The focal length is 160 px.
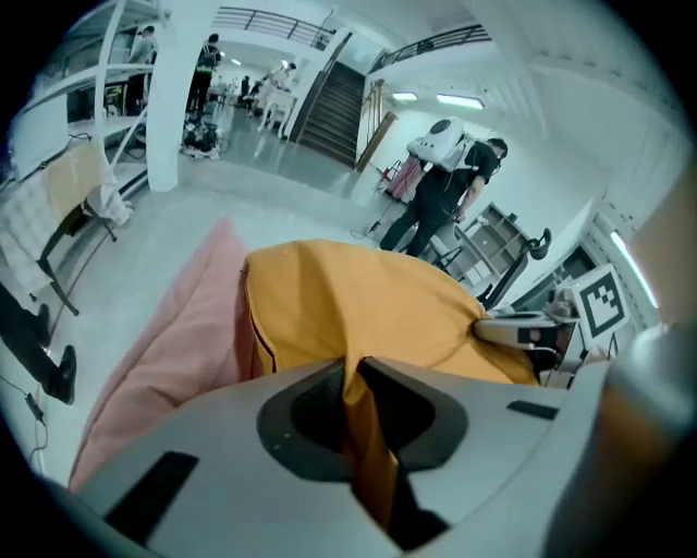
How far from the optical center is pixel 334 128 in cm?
261.5

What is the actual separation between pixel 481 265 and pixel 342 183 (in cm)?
194.0

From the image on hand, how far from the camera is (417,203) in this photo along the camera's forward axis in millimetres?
1321

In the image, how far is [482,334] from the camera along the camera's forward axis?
0.529 feet

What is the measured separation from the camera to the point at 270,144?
1.650 meters

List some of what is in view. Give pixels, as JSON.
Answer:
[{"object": "pillow", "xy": [349, 293]}]

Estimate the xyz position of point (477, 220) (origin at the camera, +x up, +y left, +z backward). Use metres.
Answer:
(0.792, -1.715, -1.849)

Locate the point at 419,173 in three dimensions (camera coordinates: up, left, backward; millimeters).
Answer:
(1798, -1174, -2419)

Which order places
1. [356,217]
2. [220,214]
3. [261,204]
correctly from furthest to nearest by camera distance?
1. [356,217]
2. [261,204]
3. [220,214]

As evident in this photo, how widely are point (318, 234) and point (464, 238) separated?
1.809m

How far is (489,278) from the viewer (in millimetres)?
1793

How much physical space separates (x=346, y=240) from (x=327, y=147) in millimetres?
2226

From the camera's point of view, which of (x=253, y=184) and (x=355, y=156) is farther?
(x=355, y=156)

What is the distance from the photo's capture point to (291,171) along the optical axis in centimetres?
137.3

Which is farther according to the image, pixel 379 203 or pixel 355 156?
pixel 355 156

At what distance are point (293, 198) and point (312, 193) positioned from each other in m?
0.179

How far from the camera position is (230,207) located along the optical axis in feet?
3.650

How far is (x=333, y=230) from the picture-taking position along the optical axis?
1.619 meters
